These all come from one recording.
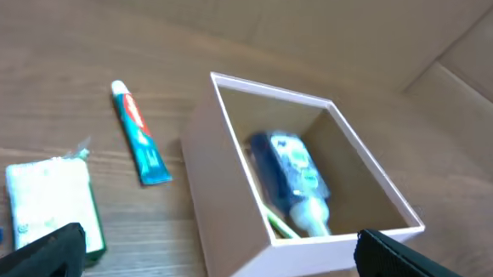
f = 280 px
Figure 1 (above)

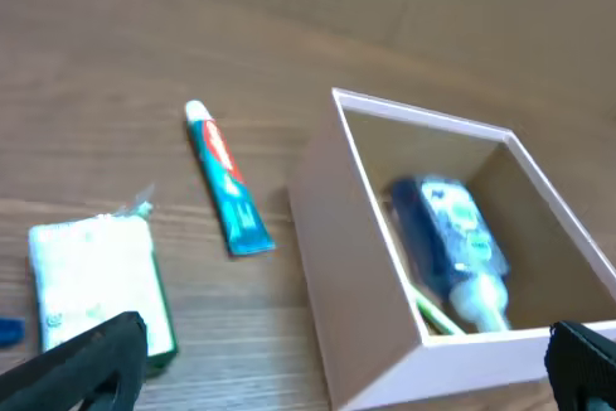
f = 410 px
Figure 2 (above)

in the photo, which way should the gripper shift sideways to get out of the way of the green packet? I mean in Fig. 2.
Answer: right
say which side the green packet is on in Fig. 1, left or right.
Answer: left
